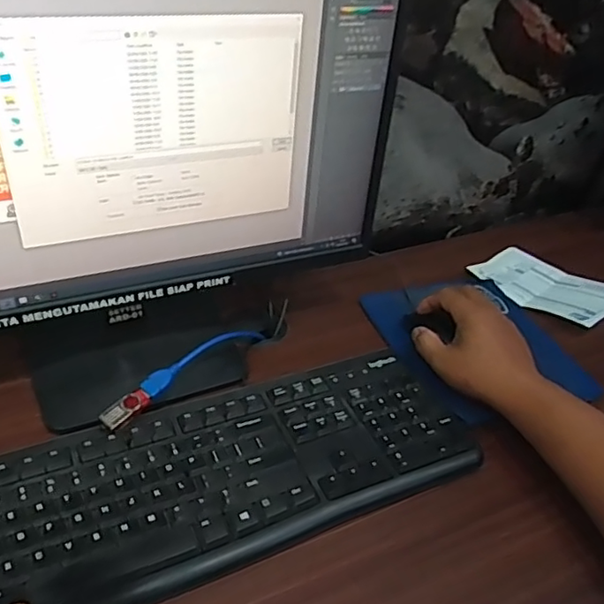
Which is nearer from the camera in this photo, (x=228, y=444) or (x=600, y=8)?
(x=228, y=444)

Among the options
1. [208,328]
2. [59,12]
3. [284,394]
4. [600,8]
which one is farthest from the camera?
[600,8]

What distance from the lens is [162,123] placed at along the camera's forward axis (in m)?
0.447

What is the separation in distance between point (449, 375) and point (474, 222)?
0.413 metres

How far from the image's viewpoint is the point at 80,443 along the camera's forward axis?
17.85 inches

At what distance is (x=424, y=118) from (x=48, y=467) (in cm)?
56.4

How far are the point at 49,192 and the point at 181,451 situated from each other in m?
0.226

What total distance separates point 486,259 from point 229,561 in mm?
534

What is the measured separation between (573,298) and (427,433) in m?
0.318

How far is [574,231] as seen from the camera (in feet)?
3.181

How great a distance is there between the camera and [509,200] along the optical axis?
0.886m

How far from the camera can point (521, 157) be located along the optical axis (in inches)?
33.23

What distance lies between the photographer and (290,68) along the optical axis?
0.473m

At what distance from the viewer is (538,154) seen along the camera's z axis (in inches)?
33.62

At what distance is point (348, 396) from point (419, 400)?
0.065 meters

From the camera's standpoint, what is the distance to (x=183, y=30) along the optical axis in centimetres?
42.0

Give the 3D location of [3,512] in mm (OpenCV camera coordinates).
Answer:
(-213, 150, 399)

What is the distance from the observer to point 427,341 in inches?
22.31

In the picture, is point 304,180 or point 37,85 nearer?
point 37,85

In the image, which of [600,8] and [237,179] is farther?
[600,8]

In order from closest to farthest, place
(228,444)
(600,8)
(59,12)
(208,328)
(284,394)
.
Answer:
(59,12) < (228,444) < (284,394) < (208,328) < (600,8)

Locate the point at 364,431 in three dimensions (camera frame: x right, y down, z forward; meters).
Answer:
(0.052, 0.110, 0.493)

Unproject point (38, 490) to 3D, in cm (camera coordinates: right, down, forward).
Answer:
(-19.5, 13.9, 41.5)
